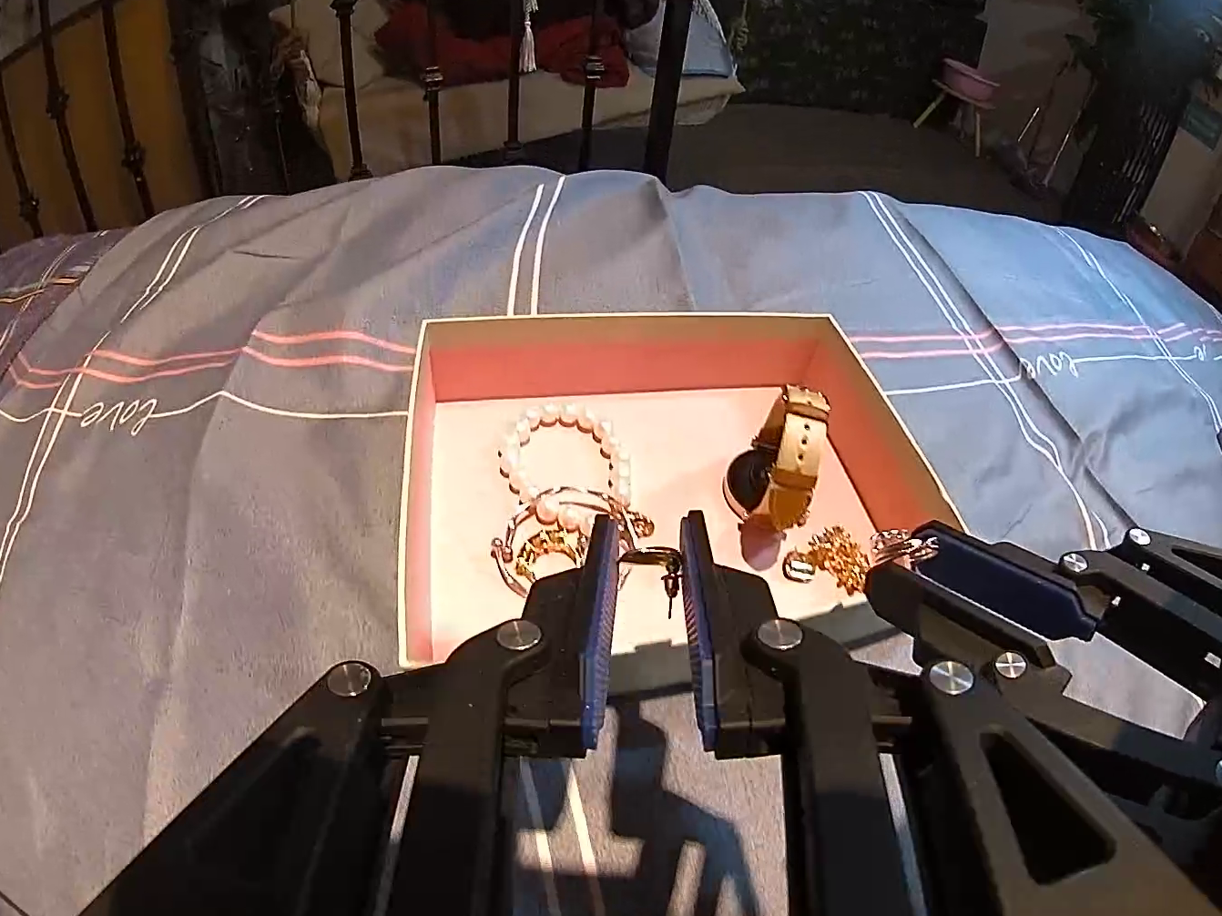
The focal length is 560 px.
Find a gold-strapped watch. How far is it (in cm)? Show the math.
Position in the image: (772, 480)
Edge pixels: (758, 522), (798, 385)
Apparent size = √((798 - 758)² + (522 - 385)²) = 143 px
Actual size ≈ 5.5 cm
Depth = focal length · actual size / apparent size = 560 · 5.5 / 143 = 21.5 cm
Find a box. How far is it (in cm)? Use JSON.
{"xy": [687, 390], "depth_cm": 28.3}
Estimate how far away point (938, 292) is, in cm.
38.5
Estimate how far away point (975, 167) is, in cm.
225.5
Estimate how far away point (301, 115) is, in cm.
91.4
